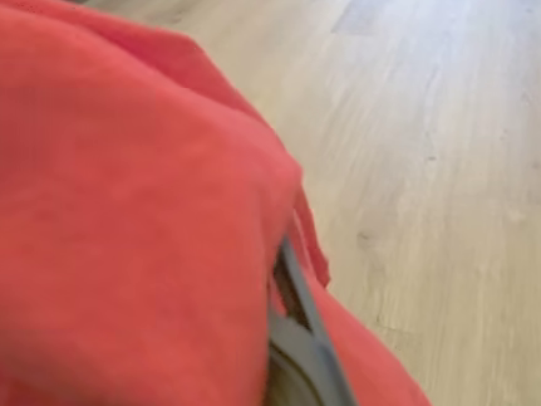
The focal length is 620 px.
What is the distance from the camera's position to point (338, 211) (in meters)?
1.01

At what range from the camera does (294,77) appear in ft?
4.55

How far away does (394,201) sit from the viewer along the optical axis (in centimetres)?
102.3

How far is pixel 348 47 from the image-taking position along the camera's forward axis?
151.1cm

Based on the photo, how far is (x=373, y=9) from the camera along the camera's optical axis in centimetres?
169.7

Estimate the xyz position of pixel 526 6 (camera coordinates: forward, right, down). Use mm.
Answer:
(1658, 678, -519)

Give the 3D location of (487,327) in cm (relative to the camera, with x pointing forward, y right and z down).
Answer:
(81.6, 26.8, 15.3)

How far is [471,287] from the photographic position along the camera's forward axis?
2.855 ft

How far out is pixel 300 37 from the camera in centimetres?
156.3

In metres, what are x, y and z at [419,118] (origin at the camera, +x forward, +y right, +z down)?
(1.226, 0.289, -0.163)

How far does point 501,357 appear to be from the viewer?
0.78 metres

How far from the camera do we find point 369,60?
1434 millimetres
